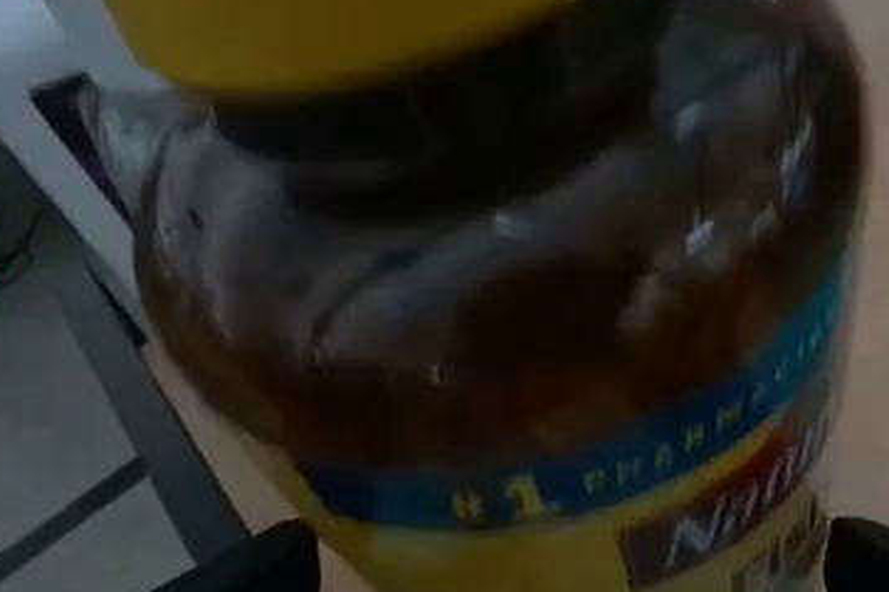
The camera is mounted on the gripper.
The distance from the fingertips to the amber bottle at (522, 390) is 5.3 cm.
